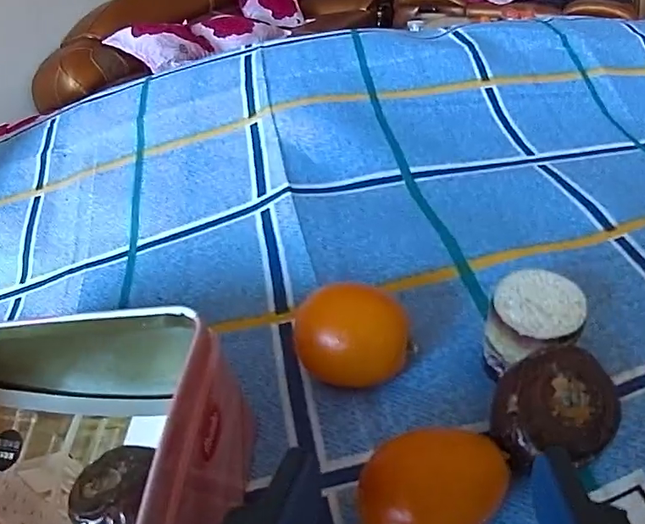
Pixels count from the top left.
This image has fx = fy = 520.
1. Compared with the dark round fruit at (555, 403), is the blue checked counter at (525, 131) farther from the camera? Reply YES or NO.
YES.
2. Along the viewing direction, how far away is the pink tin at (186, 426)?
4.8 inches.
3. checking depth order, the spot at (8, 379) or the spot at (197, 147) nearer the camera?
The spot at (8, 379).
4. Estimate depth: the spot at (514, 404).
5.1 inches.
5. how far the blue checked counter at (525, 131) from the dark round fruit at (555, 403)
8.7 inches.
